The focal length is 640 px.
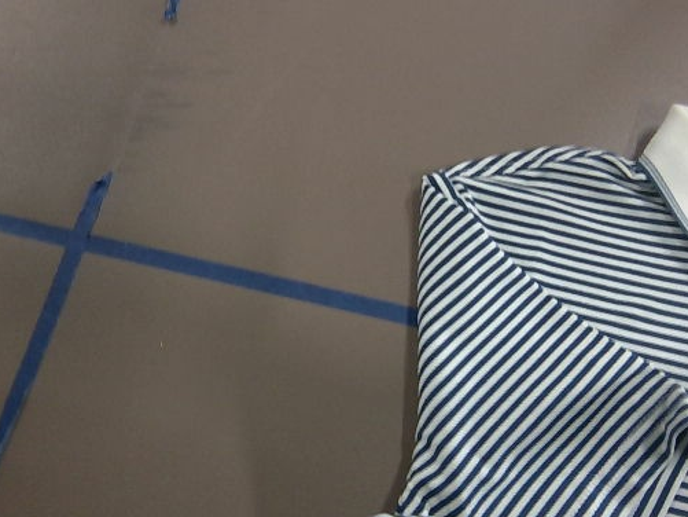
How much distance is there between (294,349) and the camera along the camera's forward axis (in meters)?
0.324

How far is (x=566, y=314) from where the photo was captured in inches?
13.21

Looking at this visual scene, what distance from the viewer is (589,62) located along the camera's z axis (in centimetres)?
39.0

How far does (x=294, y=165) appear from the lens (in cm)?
35.9

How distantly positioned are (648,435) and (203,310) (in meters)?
0.228

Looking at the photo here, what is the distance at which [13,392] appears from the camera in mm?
312

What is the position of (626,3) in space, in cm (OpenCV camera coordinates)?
(17.8, -16.0, 40.6)

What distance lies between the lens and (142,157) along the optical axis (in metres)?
0.358

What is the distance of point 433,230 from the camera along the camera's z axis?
1.139 ft

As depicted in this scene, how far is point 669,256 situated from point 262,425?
0.232 metres

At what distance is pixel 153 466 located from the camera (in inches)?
11.94

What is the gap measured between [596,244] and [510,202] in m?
0.050

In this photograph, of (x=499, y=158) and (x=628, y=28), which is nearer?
(x=499, y=158)

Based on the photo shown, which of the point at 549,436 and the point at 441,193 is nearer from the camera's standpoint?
the point at 549,436

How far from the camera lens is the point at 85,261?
0.336 m

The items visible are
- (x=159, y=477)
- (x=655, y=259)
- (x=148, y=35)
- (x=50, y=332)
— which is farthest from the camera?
(x=148, y=35)

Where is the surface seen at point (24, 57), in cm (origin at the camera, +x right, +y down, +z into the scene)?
(-19.2, -12.1, 37.7)

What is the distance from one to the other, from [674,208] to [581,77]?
96 mm

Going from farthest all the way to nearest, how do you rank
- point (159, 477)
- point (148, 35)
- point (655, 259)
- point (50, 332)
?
point (148, 35) → point (655, 259) → point (50, 332) → point (159, 477)

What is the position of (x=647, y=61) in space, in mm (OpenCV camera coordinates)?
(184, -119, 392)

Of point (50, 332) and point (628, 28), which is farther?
point (628, 28)

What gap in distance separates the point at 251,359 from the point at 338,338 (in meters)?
0.045

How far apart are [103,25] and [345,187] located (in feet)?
0.601
